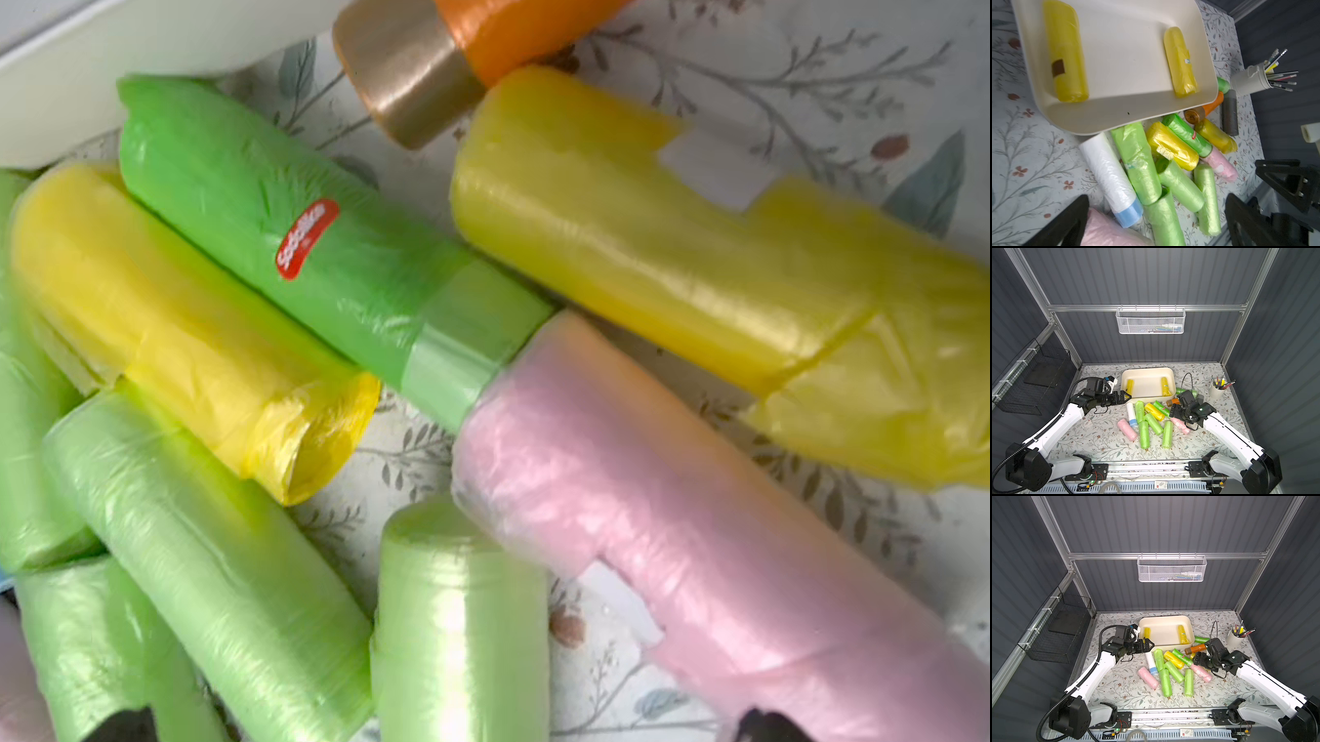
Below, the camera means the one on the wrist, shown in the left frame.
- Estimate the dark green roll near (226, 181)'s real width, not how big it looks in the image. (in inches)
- 1.7 in
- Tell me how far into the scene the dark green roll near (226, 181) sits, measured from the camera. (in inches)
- 8.1 in
